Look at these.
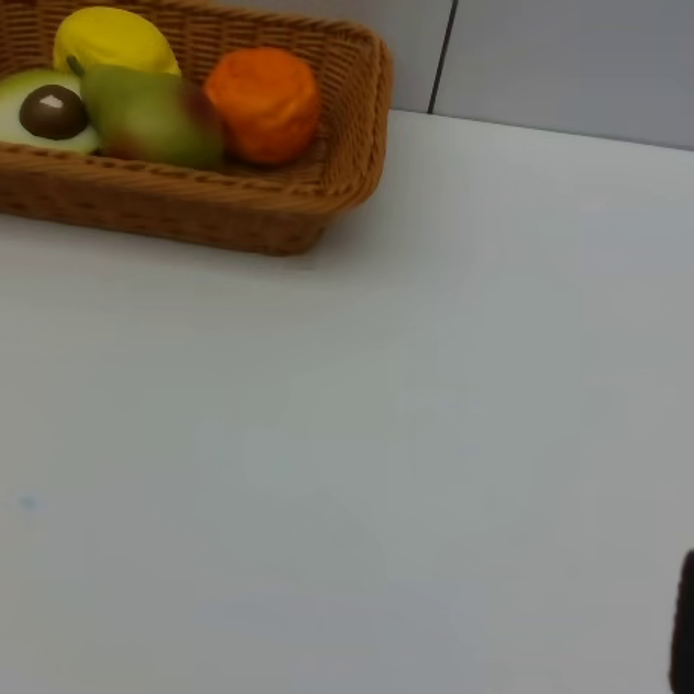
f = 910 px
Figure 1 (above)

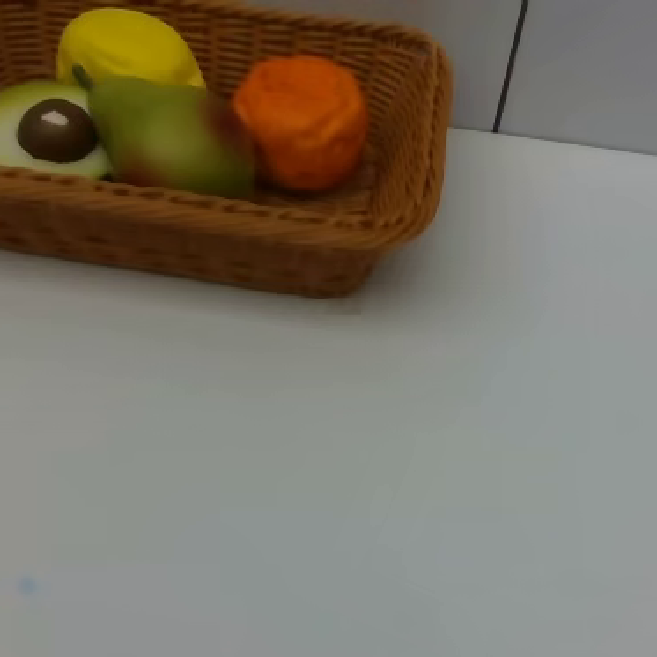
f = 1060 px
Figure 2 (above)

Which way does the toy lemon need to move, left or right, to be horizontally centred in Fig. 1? right
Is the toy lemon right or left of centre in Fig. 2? left
